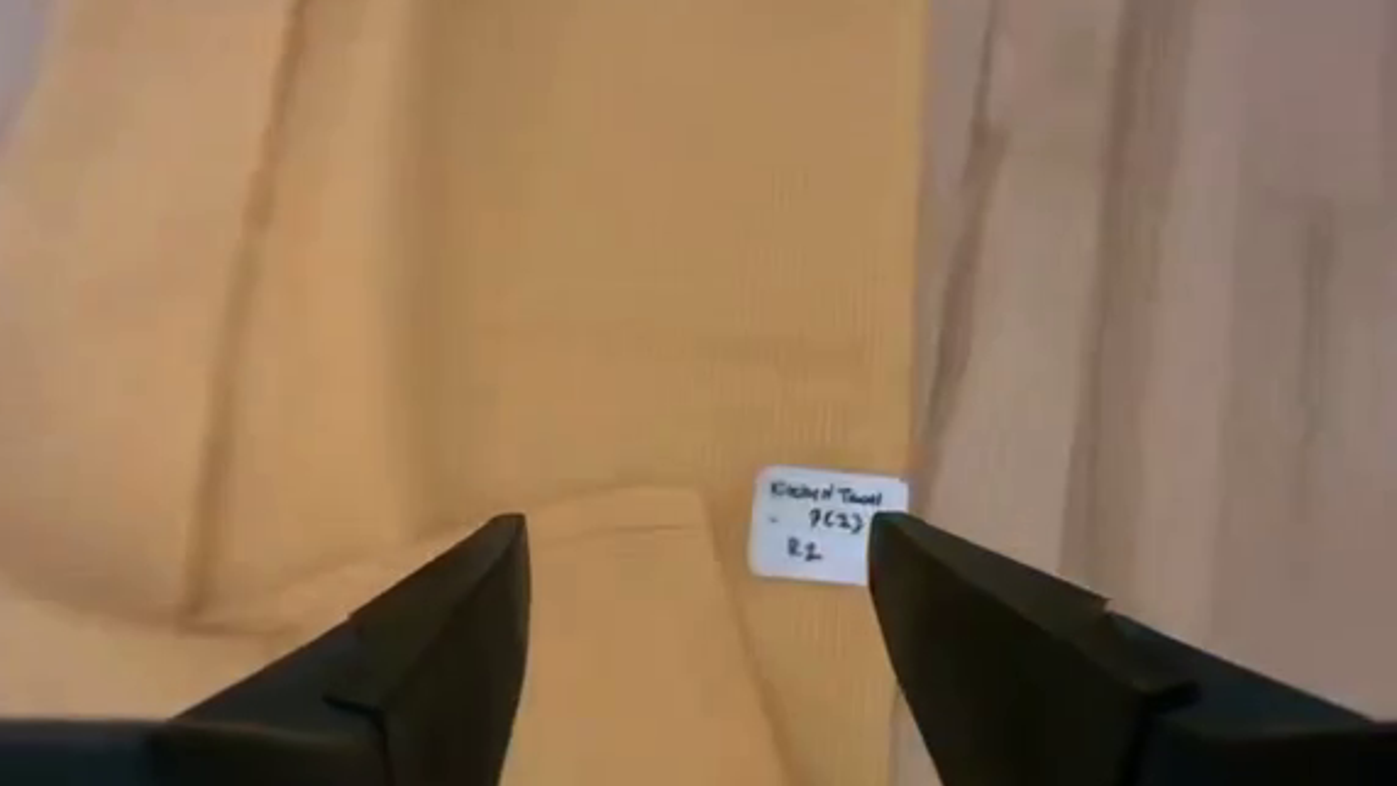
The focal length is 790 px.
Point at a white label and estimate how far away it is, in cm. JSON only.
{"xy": [829, 526], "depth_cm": 25.5}
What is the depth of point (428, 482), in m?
0.27
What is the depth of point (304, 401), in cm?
27.5
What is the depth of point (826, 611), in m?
0.25
